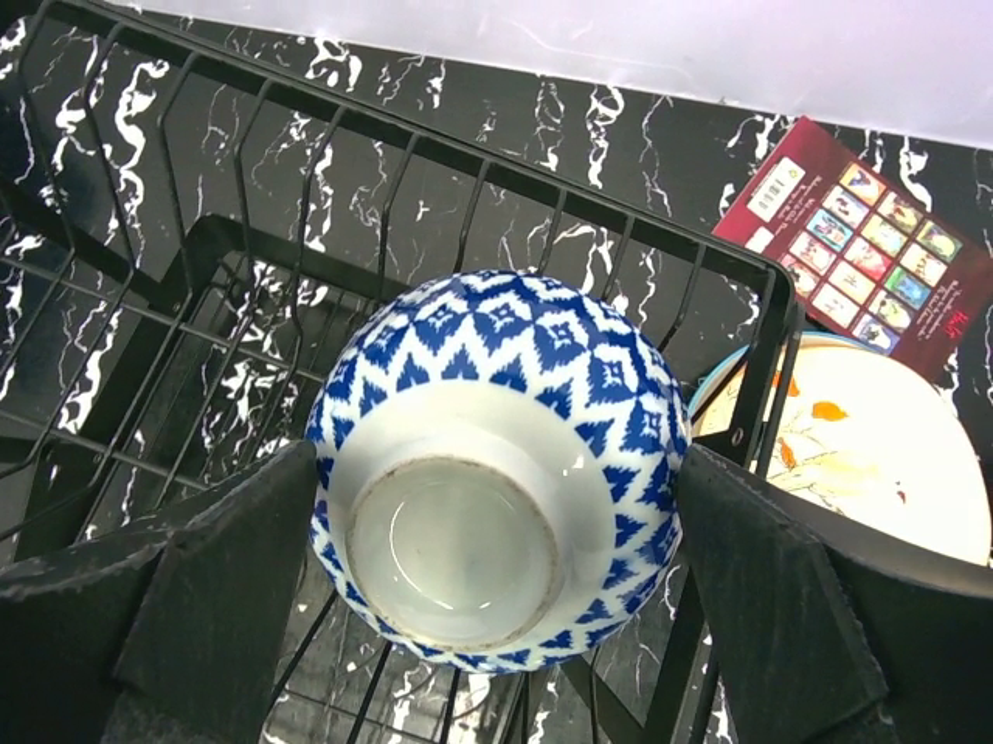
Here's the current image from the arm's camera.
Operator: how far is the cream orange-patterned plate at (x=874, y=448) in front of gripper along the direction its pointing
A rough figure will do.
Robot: 147 millimeters
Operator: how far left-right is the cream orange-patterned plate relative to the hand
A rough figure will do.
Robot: right 257 millimeters
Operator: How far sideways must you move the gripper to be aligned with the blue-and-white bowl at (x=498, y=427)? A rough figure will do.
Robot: right 1 millimeter
